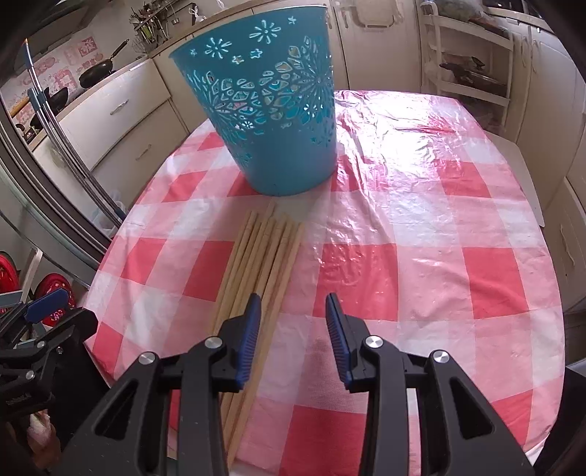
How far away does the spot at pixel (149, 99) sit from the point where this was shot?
~102.7 cm.
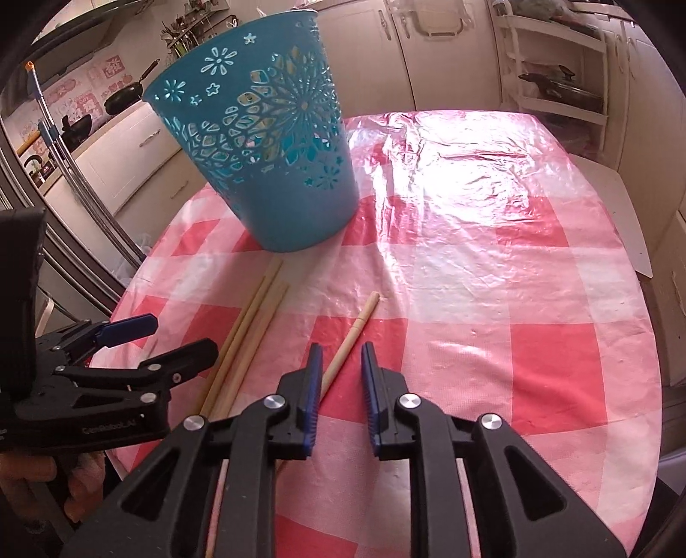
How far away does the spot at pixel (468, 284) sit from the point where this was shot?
~14.6 cm.
